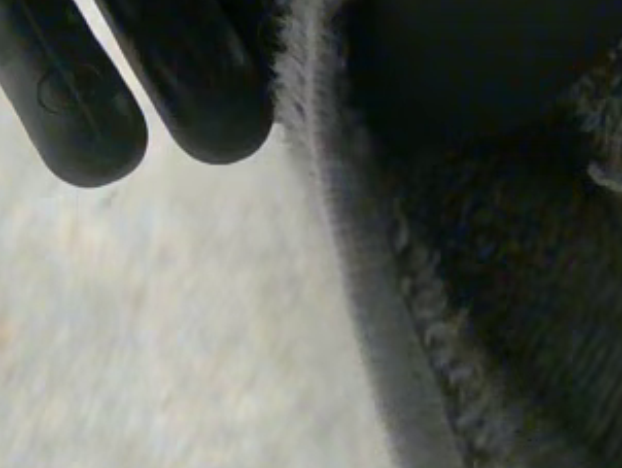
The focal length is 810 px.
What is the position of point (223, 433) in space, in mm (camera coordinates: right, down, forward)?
(-70, 160, 663)

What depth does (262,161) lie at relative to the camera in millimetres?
696

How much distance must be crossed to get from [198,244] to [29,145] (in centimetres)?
16.0

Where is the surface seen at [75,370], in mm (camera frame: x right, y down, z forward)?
(-185, 106, 645)

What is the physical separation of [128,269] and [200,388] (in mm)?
113

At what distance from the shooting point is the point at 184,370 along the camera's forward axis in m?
0.663

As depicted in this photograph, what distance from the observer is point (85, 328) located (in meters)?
0.650

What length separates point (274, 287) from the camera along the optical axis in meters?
0.687

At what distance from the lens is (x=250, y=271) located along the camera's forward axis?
68.4 centimetres

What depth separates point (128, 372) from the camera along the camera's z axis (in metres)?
0.653

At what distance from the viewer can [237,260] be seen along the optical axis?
68.3 cm

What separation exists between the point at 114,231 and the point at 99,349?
0.094m

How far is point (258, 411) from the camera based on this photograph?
2.203ft

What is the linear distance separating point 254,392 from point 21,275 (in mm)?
209

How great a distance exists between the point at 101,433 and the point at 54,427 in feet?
0.119

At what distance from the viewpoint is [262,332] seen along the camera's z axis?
68.0 centimetres

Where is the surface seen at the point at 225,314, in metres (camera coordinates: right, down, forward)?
(-0.071, 0.065, 0.676)
